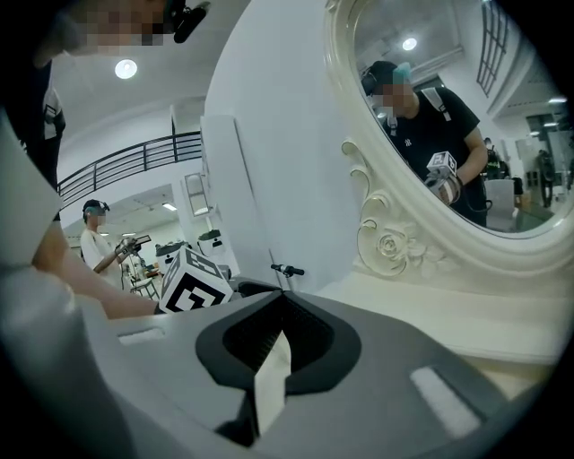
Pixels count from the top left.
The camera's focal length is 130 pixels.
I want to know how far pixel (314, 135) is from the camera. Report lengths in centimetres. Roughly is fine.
approx. 37 centimetres
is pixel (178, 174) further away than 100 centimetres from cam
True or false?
true
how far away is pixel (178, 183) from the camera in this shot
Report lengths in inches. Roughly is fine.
approx. 99 inches
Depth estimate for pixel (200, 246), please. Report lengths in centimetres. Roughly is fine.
approx. 200 centimetres
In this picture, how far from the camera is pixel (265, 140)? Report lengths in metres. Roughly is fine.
approx. 0.60 metres
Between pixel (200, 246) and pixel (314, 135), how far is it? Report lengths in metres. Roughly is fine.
approx. 2.30 metres
